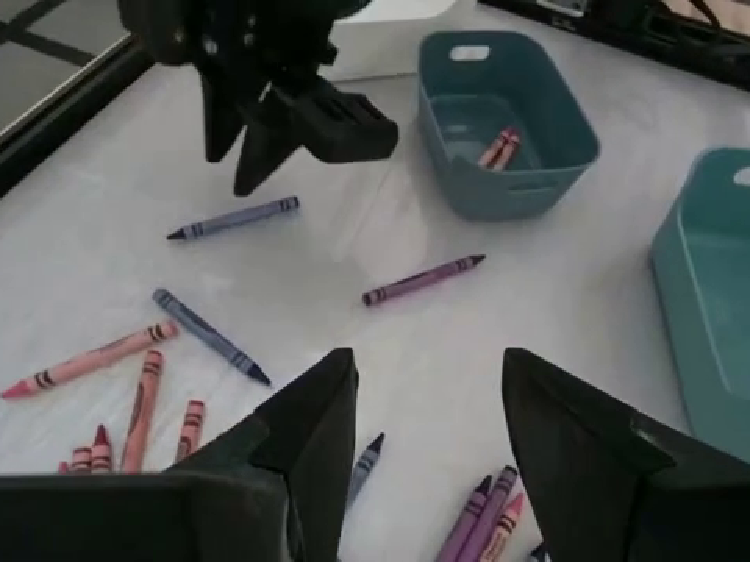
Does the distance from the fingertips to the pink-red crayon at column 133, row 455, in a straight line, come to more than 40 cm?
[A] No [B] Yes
[A] No

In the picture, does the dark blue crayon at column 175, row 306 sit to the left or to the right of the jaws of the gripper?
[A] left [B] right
[A] left

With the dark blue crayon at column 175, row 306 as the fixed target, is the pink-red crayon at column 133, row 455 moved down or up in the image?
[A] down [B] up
[B] up

